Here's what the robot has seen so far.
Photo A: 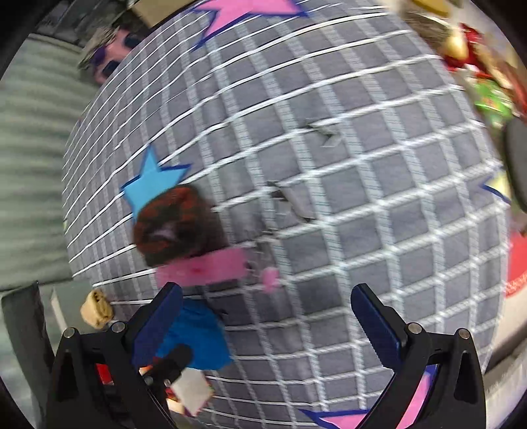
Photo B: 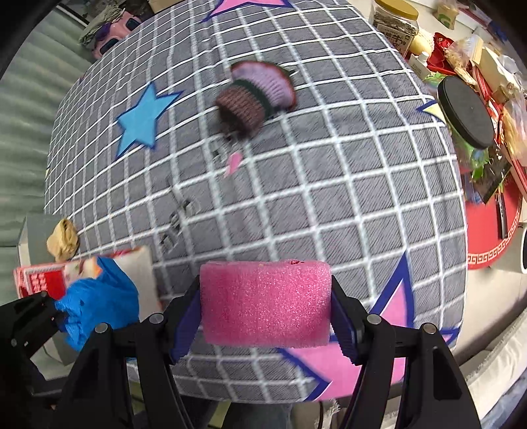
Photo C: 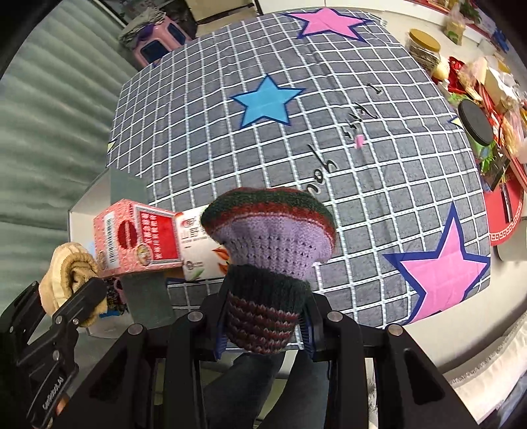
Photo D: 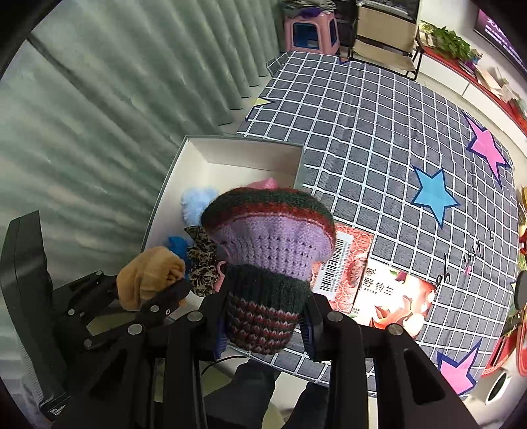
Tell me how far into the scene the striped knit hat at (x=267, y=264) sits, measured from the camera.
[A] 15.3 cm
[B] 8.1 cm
B
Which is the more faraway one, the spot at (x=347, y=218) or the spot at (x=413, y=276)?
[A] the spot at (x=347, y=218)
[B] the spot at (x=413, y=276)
A
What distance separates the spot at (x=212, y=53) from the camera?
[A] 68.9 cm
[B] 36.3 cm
A
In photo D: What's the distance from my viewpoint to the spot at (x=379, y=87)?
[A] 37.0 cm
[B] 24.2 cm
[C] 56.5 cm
A
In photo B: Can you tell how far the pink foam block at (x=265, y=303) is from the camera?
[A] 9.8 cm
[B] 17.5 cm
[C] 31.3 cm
A
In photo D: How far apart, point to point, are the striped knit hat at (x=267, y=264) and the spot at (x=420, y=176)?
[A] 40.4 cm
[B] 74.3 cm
A
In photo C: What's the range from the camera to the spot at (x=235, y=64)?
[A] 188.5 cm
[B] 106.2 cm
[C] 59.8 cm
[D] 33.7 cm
D
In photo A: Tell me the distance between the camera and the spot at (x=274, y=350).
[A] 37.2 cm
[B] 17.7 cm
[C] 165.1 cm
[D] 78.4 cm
B
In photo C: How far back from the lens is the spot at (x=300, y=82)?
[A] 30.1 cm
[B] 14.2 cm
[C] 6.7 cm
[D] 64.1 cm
A
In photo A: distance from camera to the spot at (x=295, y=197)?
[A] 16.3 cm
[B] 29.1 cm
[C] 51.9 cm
A
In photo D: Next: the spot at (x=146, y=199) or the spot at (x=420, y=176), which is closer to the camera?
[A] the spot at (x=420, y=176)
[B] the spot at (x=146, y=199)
A
